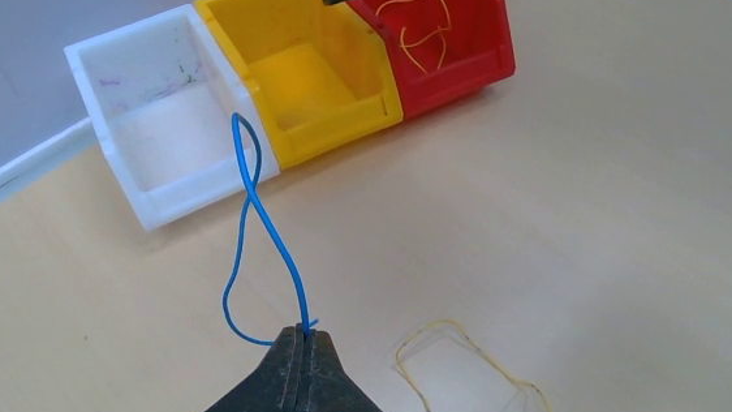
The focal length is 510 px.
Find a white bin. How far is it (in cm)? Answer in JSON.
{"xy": [162, 91], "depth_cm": 50.5}
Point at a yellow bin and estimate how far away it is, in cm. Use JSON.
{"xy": [313, 65], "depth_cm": 51.9}
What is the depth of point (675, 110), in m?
0.469
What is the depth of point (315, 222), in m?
0.431
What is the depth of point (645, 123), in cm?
46.4
